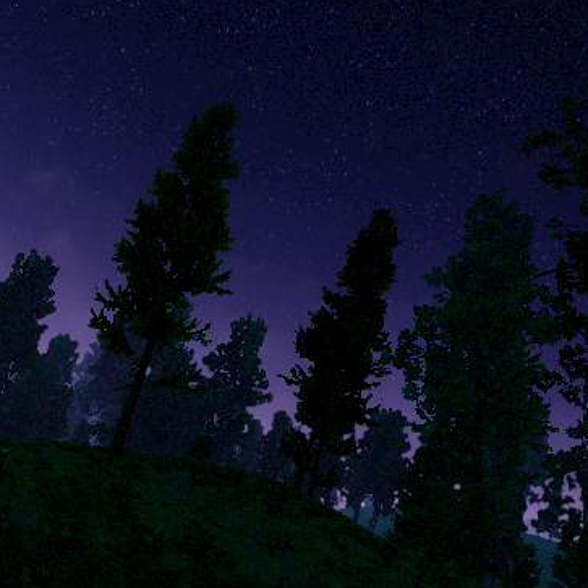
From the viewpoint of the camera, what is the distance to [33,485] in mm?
13204

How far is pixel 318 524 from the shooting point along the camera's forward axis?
17531 millimetres

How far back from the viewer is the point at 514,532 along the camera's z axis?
2859 inches

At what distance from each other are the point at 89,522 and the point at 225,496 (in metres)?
5.06

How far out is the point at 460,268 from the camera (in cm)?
7510

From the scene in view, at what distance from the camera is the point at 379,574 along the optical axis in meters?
15.2

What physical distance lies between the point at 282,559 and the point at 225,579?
7.69ft

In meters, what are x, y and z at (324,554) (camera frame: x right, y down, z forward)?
(0.98, 8.27, 15.49)

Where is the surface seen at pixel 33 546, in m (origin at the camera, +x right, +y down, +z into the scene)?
(-5.90, 5.69, 10.74)

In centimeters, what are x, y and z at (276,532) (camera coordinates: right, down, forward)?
(-57, 758, 1559)

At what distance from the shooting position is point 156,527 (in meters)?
13.6

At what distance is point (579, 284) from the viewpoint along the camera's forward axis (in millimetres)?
32554

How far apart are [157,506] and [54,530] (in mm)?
3581

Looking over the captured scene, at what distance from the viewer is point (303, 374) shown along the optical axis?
89.2 ft

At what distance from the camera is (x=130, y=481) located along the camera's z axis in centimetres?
1534
